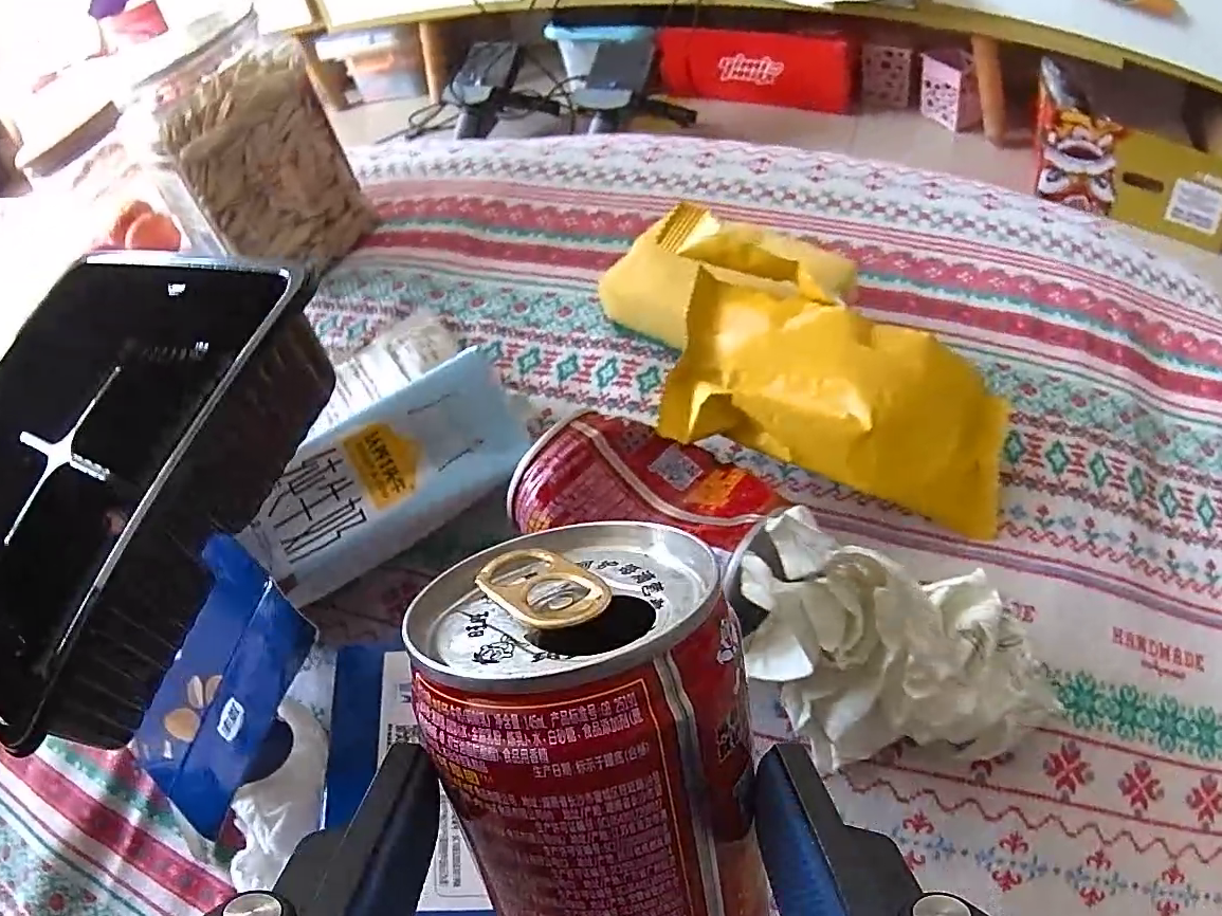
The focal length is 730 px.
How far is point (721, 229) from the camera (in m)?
0.228
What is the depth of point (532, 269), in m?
0.321
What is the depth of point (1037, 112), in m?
0.745
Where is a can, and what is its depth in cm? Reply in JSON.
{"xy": [577, 691], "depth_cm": 8.7}
